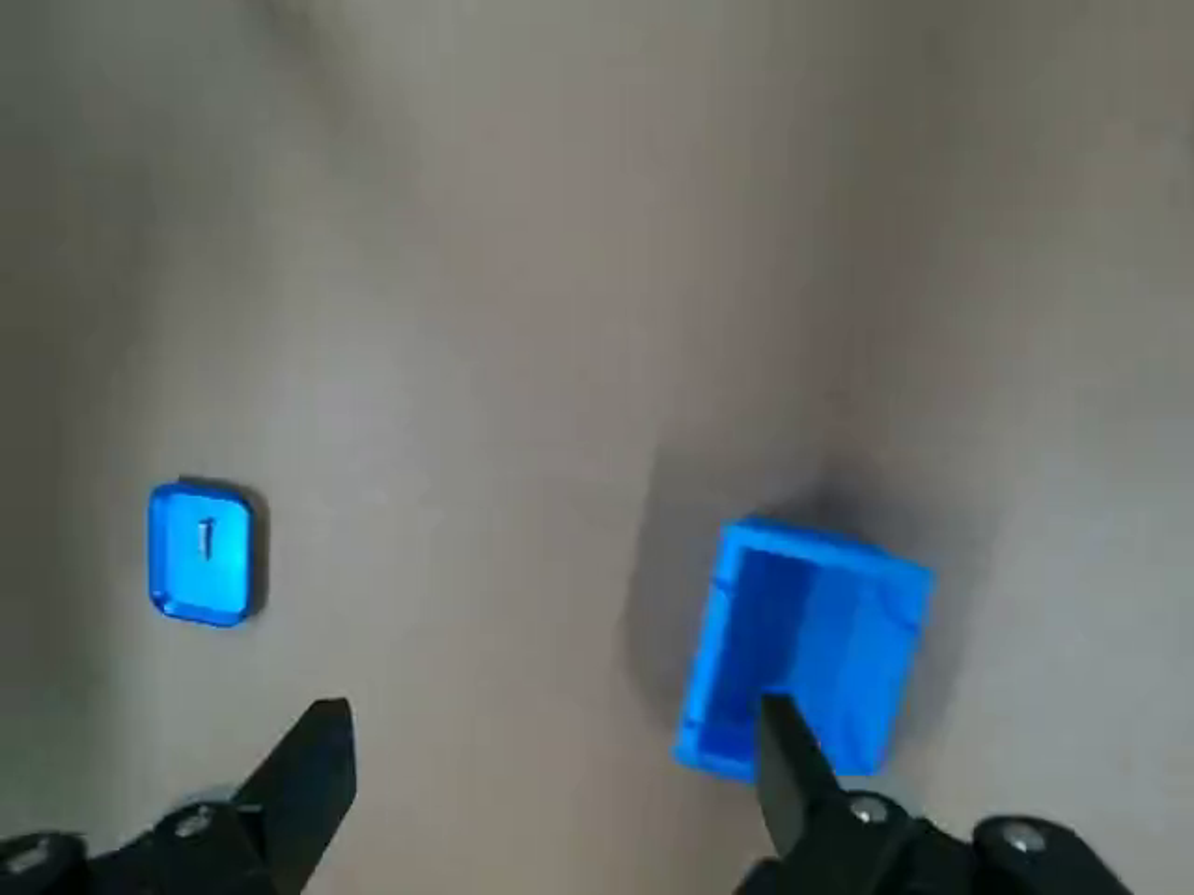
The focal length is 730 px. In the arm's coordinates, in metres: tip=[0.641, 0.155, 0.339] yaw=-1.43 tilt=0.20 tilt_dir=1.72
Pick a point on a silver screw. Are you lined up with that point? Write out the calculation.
Silver screw: at (1021, 834)
Where the gripper would land: (688, 474)
Gap right in the image ≈ 0.074 m
Gap up in the image ≈ 0.014 m, after correcting for the viewing angle (in raw pixels, the point is below the landing spot)
Image right, in the arm's axes = (cos(yaw), sin(yaw)) = (cos(-1.43), sin(-1.43)) = (0.140, -0.990)
Image up, in the arm's axes = (-sin(yaw), cos(yaw)) = (0.990, 0.140)
Move = gap right · image right + gap up · image up = 0.074 · (0.140, -0.990) + 0.014 · (0.990, 0.140) = (0.024, -0.071) m
Target = tip + move = (0.641, 0.155) + (0.024, -0.071) = (0.665, 0.084) m
Length of the move = √(0.024² + (-0.071)²) = 0.075 m
Lined up (within 0.02 m)? 0.075 ≥ 0.02, so no
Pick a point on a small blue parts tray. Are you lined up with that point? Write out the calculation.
Small blue parts tray: at (814, 614)
Where the gripper would land: (688, 474)
Gap right in the image ≈ 0.084 m
Gap up in the image ≈ -0.092 m
Image right, in the arm's axes = (cos(yaw), sin(yaw)) = (cos(-1.43), sin(-1.43)) = (0.140, -0.990)
Image up, in the arm's axes = (-sin(yaw), cos(yaw)) = (0.990, 0.140)
Move = gap right · image right + gap up · image up = 0.084 · (0.140, -0.990) + (-0.092) · (0.990, 0.140) = (-0.079, -0.096) m
Target = tip + move = (0.641, 0.155) + (-0.079, -0.096) = (0.562, 0.059) m
Length of the move = √((-0.079)² + (-0.096)²) = 0.124 m
Lined up (within 0.02 m)? 0.124 ≥ 0.02, so no
